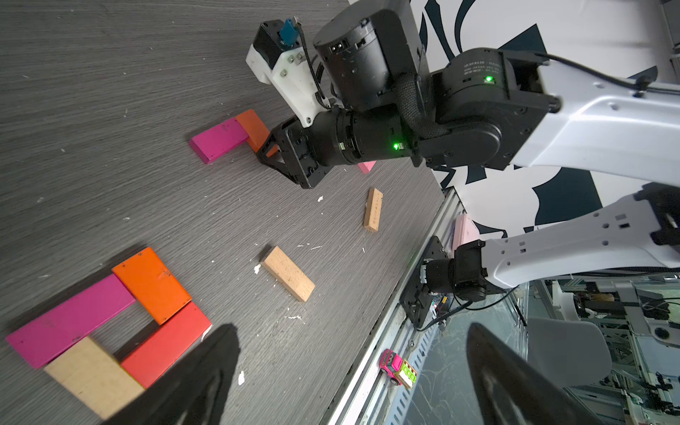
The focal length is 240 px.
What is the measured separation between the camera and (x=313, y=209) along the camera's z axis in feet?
1.198

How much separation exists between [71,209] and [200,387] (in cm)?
22.9

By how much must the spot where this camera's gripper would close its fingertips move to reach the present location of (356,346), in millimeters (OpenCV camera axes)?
(15, 151, 263)

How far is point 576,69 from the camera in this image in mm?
164

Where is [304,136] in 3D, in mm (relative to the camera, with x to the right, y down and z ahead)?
(-44, -66, 249)

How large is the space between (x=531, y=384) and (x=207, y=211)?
0.292m

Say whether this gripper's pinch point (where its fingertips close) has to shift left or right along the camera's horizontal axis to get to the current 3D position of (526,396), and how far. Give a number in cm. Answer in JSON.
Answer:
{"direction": "right", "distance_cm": 4.8}

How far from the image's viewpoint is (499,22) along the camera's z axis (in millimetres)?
500

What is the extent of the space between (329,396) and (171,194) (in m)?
0.301

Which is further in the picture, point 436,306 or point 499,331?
point 499,331

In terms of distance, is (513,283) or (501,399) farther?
(513,283)

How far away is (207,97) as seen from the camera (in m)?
0.298

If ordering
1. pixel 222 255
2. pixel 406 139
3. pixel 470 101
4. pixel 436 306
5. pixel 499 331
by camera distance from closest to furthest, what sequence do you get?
pixel 470 101 < pixel 406 139 < pixel 222 255 < pixel 436 306 < pixel 499 331

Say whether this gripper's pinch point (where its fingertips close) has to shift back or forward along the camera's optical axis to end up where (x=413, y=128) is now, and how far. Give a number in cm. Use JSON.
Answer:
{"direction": "forward", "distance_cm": 8.5}

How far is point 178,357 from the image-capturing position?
21.2 centimetres

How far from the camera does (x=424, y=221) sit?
0.569 meters

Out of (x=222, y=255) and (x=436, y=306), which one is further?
(x=436, y=306)

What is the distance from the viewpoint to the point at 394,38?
0.154 meters

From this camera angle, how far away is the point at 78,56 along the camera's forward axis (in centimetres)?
22.6

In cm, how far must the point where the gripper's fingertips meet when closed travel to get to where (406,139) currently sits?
15.6

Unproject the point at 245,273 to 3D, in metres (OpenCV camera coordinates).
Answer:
(-0.118, 0.077, 0.278)

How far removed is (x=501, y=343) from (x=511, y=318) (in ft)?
2.896

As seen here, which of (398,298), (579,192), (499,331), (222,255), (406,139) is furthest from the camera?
(499,331)

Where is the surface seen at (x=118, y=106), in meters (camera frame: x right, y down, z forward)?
(-0.229, -0.092, 0.237)

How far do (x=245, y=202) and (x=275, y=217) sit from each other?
43mm

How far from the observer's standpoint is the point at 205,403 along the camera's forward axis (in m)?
0.080

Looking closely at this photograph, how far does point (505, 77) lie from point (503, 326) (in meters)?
0.781
